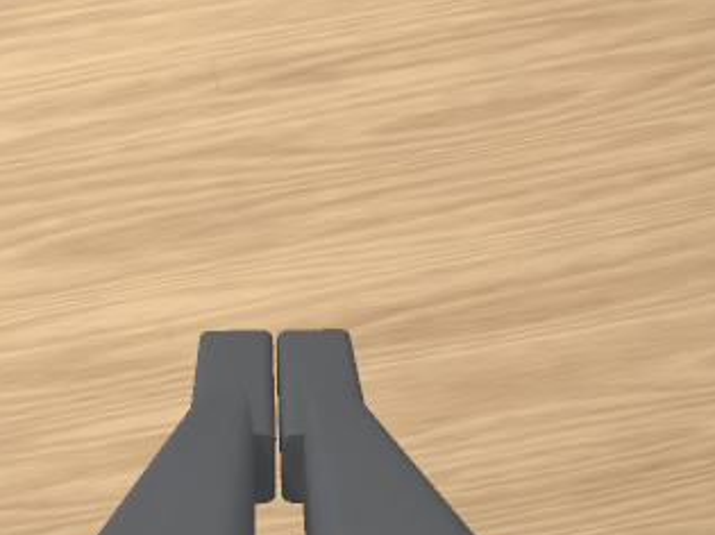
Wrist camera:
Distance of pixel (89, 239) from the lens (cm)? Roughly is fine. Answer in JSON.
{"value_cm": 20}
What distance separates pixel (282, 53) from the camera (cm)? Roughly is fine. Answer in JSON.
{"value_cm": 21}
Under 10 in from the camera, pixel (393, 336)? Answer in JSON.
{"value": true}
